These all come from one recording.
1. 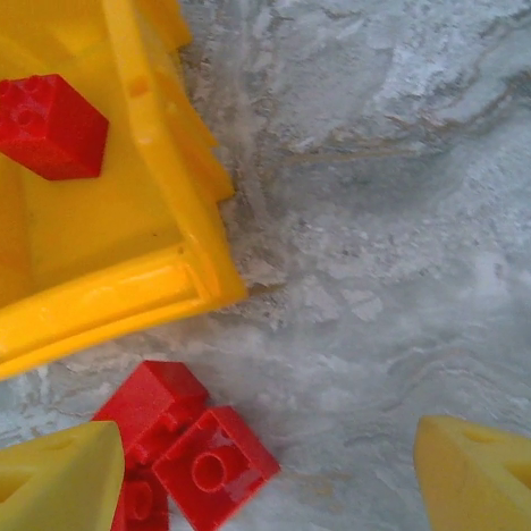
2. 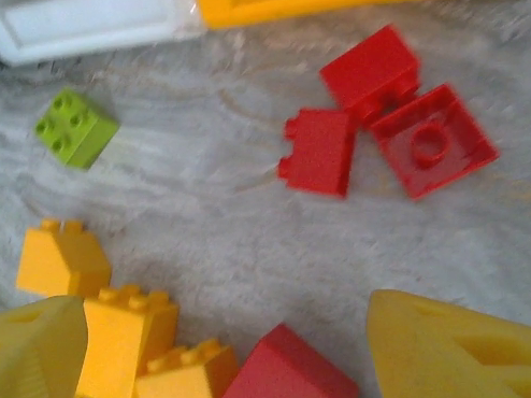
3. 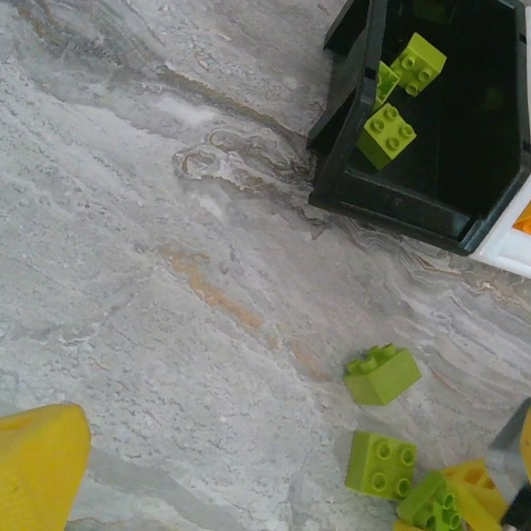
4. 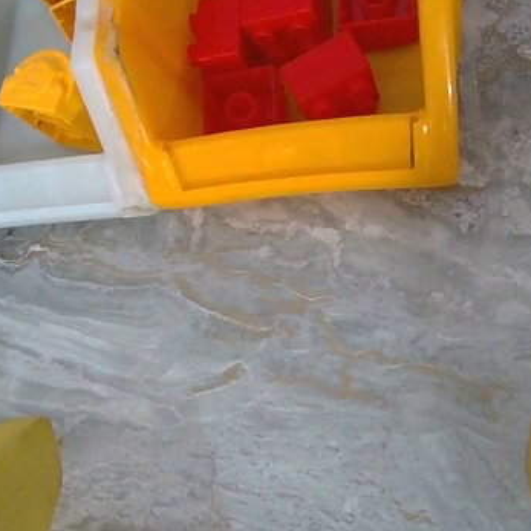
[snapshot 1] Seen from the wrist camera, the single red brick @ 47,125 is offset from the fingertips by 9.4cm left.
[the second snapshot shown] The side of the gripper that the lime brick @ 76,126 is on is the left.
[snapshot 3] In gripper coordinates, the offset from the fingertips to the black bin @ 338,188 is 1.9cm right, 0.4cm up and 17.8cm forward.
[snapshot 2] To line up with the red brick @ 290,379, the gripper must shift right.
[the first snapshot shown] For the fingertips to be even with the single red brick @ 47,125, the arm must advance 12.9cm.
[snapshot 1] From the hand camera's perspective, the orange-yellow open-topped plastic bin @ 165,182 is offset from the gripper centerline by 4.0cm up.
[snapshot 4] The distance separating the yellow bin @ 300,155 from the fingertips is 13.9cm.
